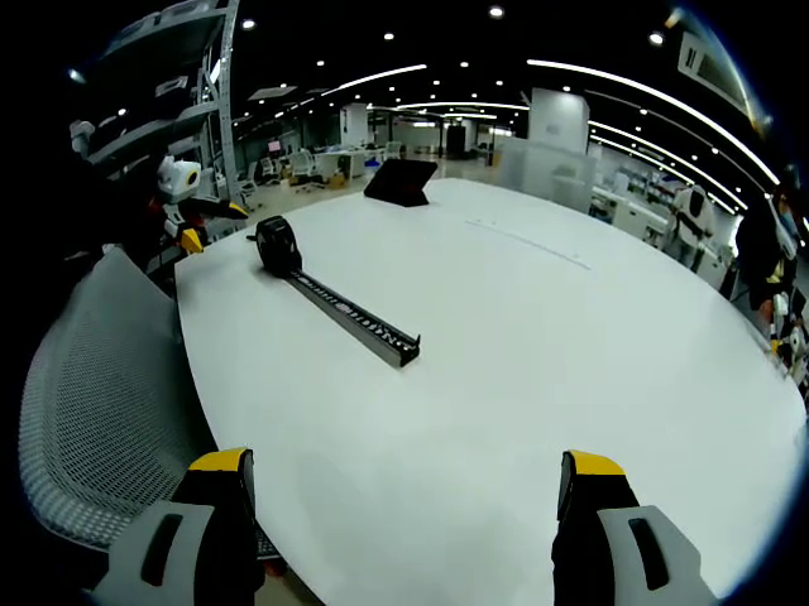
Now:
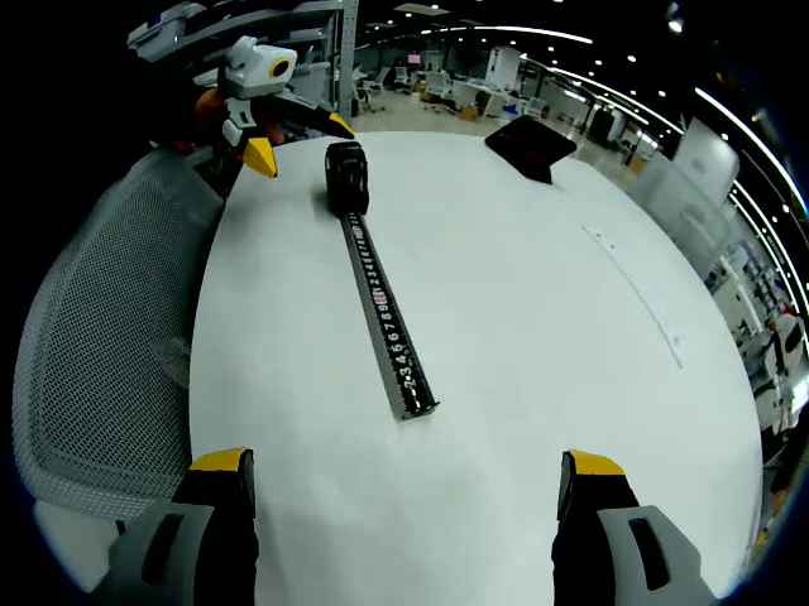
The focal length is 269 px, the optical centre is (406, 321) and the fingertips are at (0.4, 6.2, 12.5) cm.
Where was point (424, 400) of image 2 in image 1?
[408, 344]
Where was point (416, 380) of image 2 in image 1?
[396, 336]
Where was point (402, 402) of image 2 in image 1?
[395, 353]
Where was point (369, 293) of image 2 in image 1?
[334, 308]
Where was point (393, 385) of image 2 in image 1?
[381, 348]
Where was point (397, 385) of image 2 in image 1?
[385, 346]
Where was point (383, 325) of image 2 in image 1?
[355, 319]
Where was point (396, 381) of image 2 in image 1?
[382, 345]
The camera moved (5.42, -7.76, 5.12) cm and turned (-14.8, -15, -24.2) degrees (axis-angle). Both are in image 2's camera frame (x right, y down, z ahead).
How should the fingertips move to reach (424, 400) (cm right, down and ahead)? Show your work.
In image 1: (408, 344)
Lens distortion: small
With the camera's turn undone = (408, 344) rotated by (14.8, 15, 24.2) degrees = (484, 289)
Disparity in y = 289 - 400 = -111 px
Pixels from centre = 289 - 321 = -32 px
Depth = (focal length * move down - pixels from centre * move ahead) / disparity = (269 * (-7.76) - (-32) * 5.12) / (-111) = (-2087.44 - (-163.84)) / (-111) = -1923.6 / (-111) = 17.3 cm
Right of the camera: about 1.2 cm
Down from the camera: about 5.3 cm
From the fingertips = (right, down, depth) - fingertips = (1.2, 5.3, 17.3) - (0.4, 6.2, 12.5) = (0.8, -0.9, 4.8) cm
Between the fingers? no
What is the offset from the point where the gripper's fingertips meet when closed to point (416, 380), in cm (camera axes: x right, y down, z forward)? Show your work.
In image 1: (396, 336)
Lens distortion: small
With the camera's turn undone = (396, 336) rotated by (14.8, 15, 24.2) degrees = (476, 277)
Disparity in y = 277 - 380 = -103 px
Pixels from centre = 277 - 321 = -44 px
Depth = (focal length * move down - pixels from centre * move ahead) / disparity = (269 * (-7.76) - (-44) * 5.12) / (-103) = (-2087.44 - (-225.28)) / (-103) = -1862.16 / (-103) = 18.1 cm
Right of the camera = (x - centre x) * depth / focal length = (416 - 406) * 18.1 / 269 = 0.7 cm
Down from the camera = (y - centre y) * depth / focal length = (380 - 321) * 18.1 / 269 = 4.0 cm
From the fingertips = (right, down, depth) - fingertips = (0.7, 4.0, 18.1) - (0.4, 6.2, 12.5) = (0.3, -2.2, 5.6) cm
Between the fingers? no
